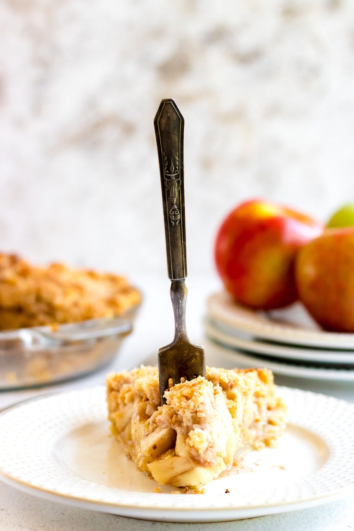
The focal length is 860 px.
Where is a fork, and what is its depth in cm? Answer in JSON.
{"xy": [173, 209], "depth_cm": 43.6}
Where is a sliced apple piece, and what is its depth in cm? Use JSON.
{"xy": [199, 475], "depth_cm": 41.2}
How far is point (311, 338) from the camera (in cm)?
59.7
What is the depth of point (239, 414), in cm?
45.6
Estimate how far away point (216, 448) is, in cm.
42.3
